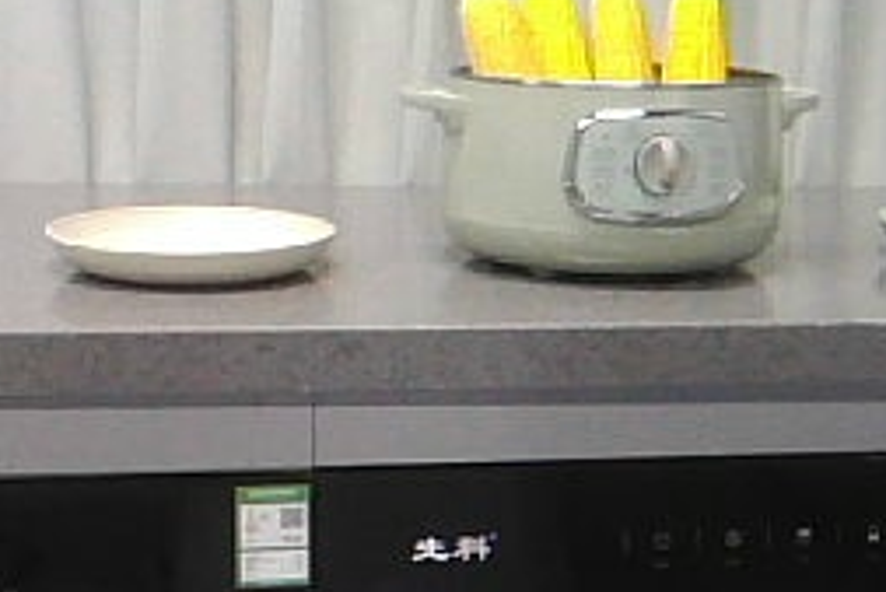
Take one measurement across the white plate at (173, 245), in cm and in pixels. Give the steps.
True span ≈ 17.7 cm
Edges: (54, 245), (327, 245)
Span in the image = 327 − 54 = 273 px
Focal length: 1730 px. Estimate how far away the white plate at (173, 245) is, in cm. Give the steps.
Depth = focal length × true span / span in the image = 1730 × 17.7 / 273 = 112.2 cm
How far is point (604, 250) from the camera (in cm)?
114.6
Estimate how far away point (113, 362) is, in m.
1.011
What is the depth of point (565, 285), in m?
1.171
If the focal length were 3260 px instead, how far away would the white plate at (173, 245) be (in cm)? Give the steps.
Depth = focal length × true span / span in the image = 3260 × 17.7 / 273 = 211.4 cm
